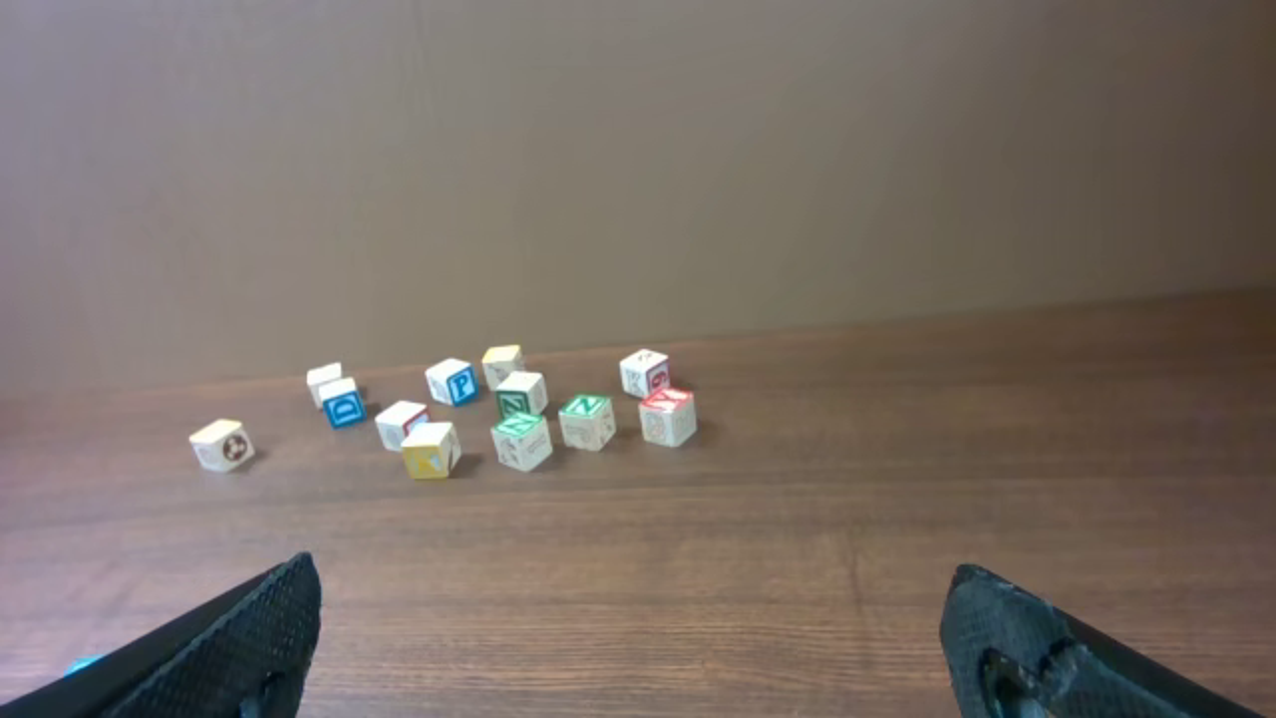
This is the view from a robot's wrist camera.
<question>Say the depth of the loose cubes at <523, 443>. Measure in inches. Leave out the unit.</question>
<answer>18.1</answer>
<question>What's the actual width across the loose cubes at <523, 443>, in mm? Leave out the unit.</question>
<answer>40</answer>
